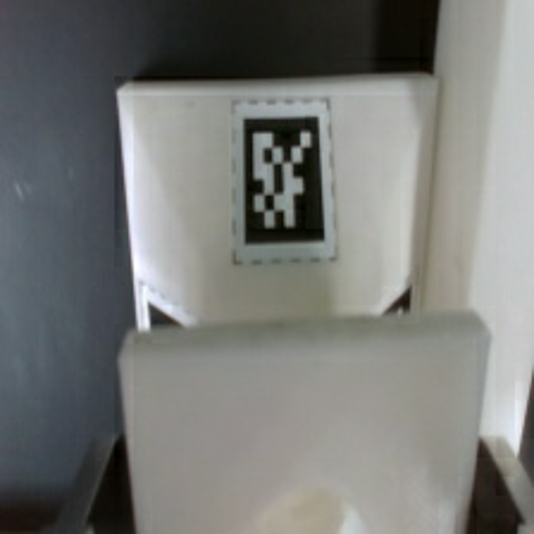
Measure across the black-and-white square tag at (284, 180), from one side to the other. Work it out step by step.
True span ≈ 2.6 cm
Opposite edges: (237, 183), (330, 179)
Span in pixels = √((330 - 237)² + (183 - 179)²) = 93 px
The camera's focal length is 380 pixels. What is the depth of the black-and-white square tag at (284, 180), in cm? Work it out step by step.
Distance from the camera = focal length × true span / span in pixels = 380 × 2.6 / 93 = 10.6 cm
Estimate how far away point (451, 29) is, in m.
0.10
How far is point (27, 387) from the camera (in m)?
0.12
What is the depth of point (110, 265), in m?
0.12
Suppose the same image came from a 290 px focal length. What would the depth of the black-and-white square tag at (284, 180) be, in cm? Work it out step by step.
Distance from the camera = focal length × true span / span in pixels = 290 × 2.6 / 93 = 8.1 cm
